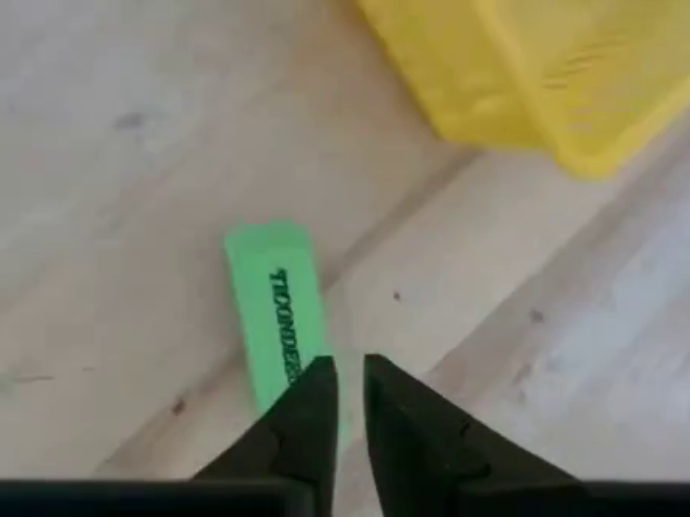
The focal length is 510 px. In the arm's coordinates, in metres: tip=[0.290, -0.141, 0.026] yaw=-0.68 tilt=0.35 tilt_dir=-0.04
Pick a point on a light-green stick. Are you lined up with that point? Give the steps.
Light-green stick: pixel (282, 315)
Spot straight below the gripper: (312, 347)
Offset right in the picture ≈ -0.008 m
Offset up in the picture ≈ 0.008 m
Picture right, in the arm's axes = (cos(yaw), sin(yaw)) = (cos(-0.68), sin(-0.68)) = (0.778, -0.629)
Picture up, in the arm's axes = (-sin(yaw), cos(yaw)) = (0.629, 0.778)
Move = offset right × picture right + offset up × picture up = -0.008 × (0.778, -0.629) + 0.008 × (0.629, 0.778) = (-0.001, 0.011) m
Target = tip + move = (0.290, -0.141) + (-0.001, 0.011) = (0.289, -0.130) m
Length of the move = √((-0.001)² + 0.011²) = 0.011 m
Lined up (within 0.02 m)? 0.011 < 0.02, so yes
